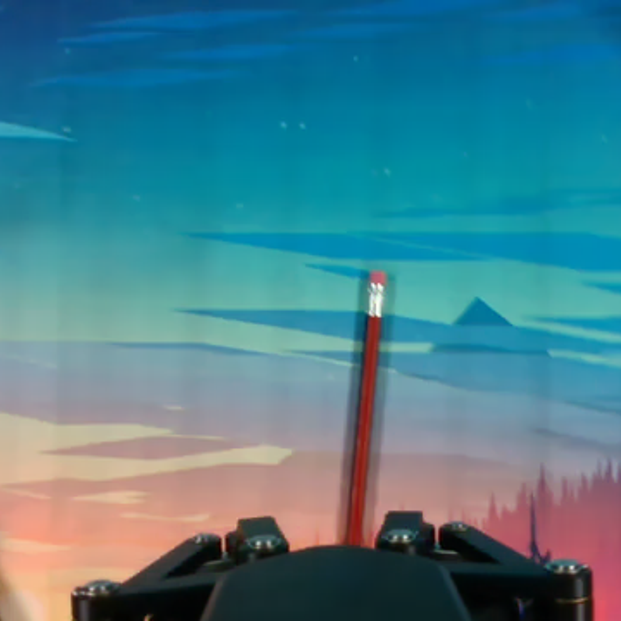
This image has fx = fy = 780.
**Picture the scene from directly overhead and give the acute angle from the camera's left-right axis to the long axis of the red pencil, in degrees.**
85 deg.

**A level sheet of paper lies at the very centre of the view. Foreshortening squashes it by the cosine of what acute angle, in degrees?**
1 deg.

